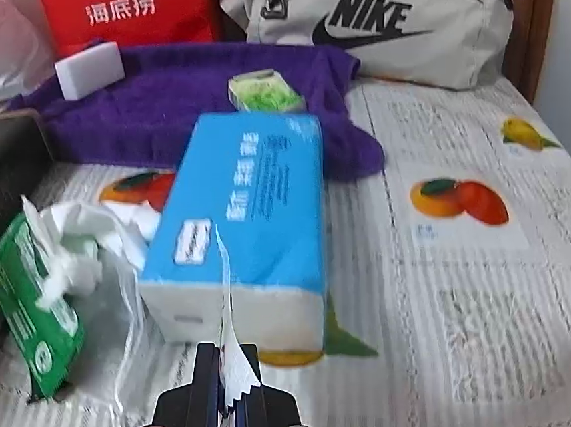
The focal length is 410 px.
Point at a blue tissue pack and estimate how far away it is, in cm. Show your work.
Position in the image: (244, 211)
Edges: (156, 230), (323, 233)
Size in the image = √((323 - 156)² + (233 - 230)²) = 167 px
Actual size ≈ 8.5 cm
Distance from the camera = focal length · actual size / size in the image = 410 · 8.5 / 167 = 20.9 cm
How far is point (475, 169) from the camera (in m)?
0.31
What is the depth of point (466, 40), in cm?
37.2
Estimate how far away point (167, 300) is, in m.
0.20
